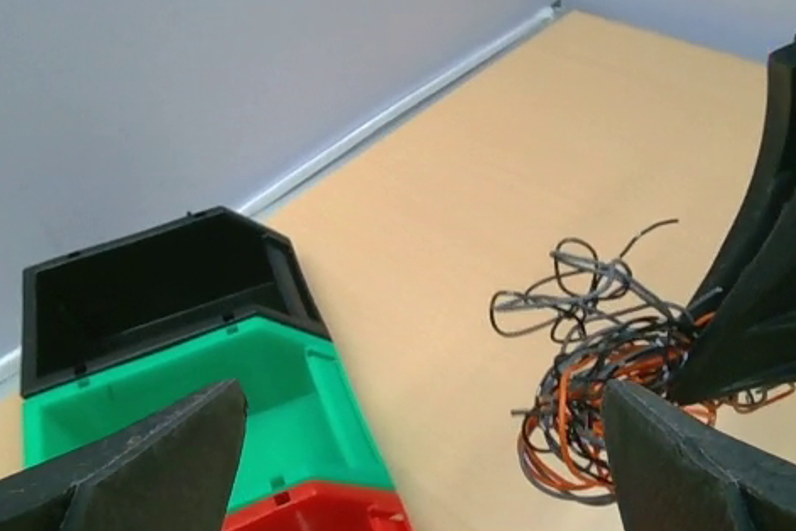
Q: Tell me the distance from the viewpoint to the black bin at pixel x=117, y=301. [cm] Round it.
A: Maybe 49cm.
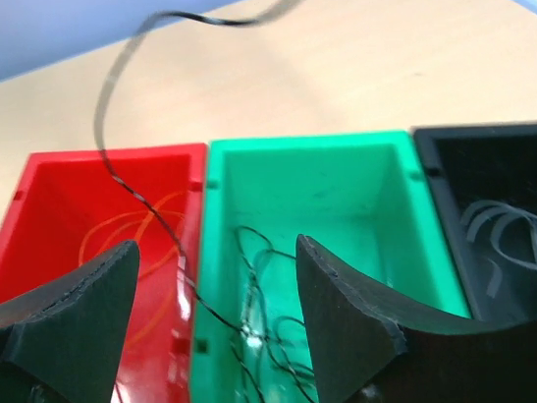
Q: Tell me the distance from the viewpoint to the black bin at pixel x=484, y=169. [cm] Round it.
A: Maybe 24cm.
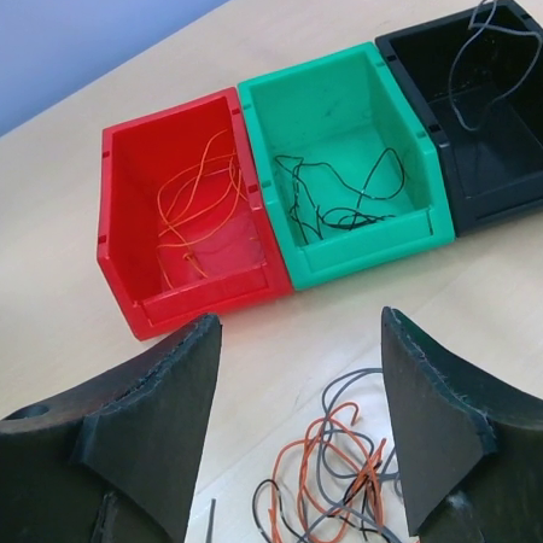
Q: Tell me the distance from the viewpoint to the black bin at pixel x=539, y=153. [cm] Round it.
A: Maybe 39cm.
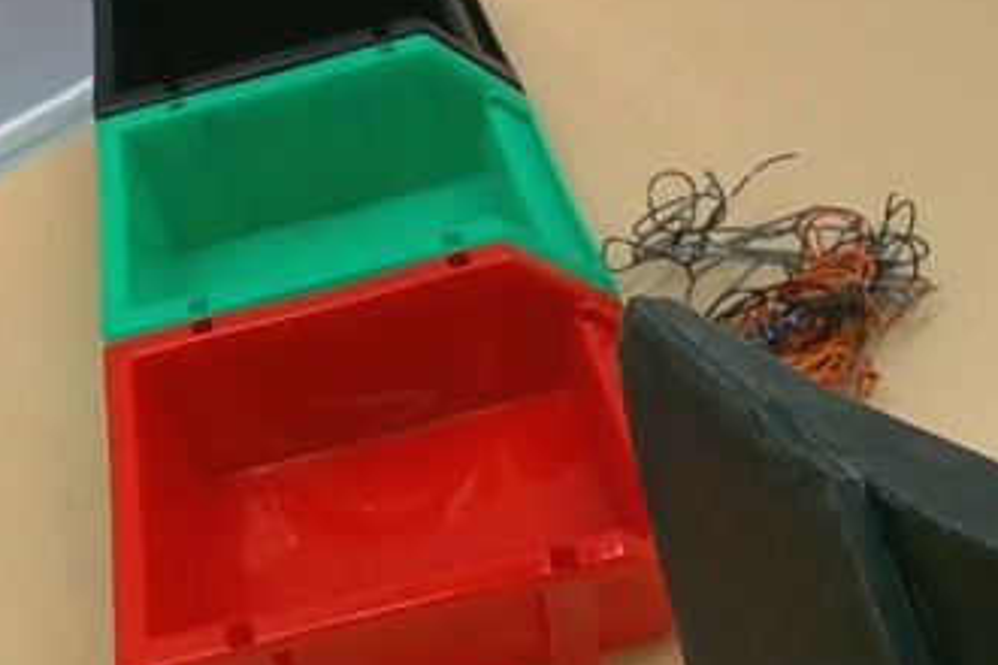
Q: Tell me the distance from the viewpoint to the red bin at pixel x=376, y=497. [cm] Round it.
A: Maybe 42cm.
